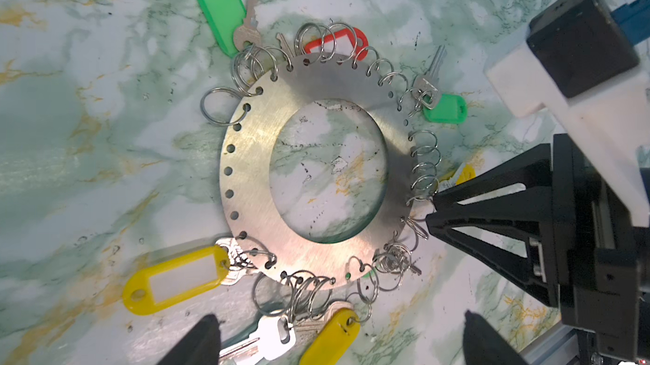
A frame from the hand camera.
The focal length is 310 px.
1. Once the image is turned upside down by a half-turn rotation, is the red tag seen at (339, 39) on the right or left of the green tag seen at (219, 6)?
left
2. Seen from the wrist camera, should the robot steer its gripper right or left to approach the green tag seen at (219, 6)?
left
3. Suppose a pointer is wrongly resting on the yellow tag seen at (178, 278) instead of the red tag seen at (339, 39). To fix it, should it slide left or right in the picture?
right
